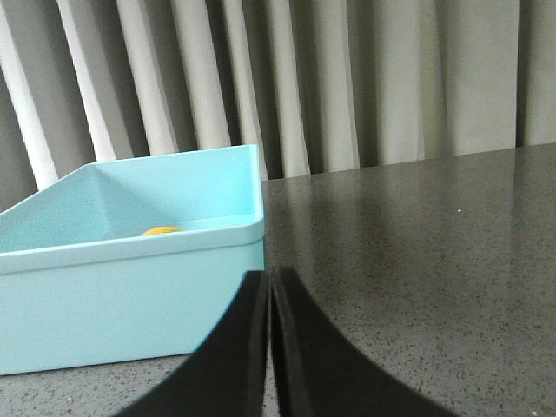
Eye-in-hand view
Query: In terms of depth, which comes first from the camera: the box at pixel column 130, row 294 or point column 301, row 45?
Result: The box at pixel column 130, row 294.
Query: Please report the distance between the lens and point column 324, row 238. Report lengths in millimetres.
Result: Roughly 508 millimetres.
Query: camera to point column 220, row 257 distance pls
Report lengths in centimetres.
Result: Roughly 29.2 centimetres.
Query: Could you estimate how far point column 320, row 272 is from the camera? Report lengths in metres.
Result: Roughly 0.427 metres.
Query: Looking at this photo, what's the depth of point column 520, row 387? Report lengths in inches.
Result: Roughly 10.2 inches.
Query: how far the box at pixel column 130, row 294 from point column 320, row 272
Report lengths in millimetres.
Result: Roughly 194 millimetres.
